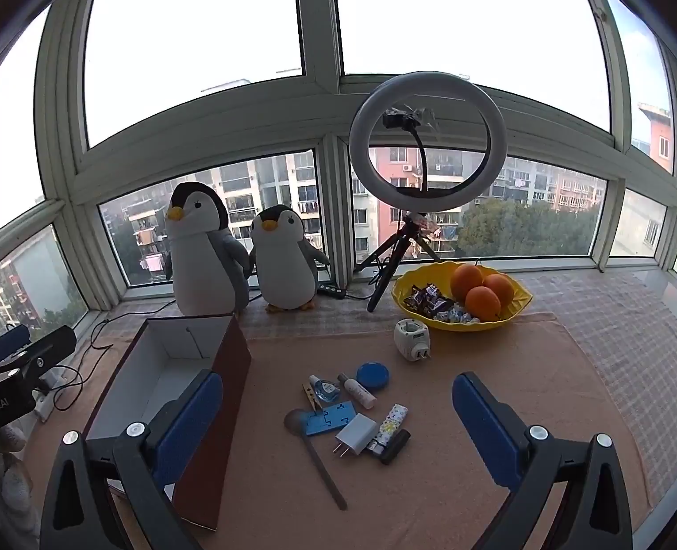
closest to lens, the yellow bowl seen at column 521, row 297 or the counter seen at column 490, row 353 ... the counter
the spot at column 470, row 448 distance to camera ... 27.7 centimetres
the spot at column 232, row 429 z distance from camera ... 32.0 centimetres
the spot at column 340, row 170/the spot at column 508, row 205 farther from lens ... the spot at column 508, row 205
viewer distance to the spot at column 410, row 298 ... 50.8 centimetres
farther target (the spot at column 145, row 230, the spot at column 205, row 260) ... the spot at column 145, row 230
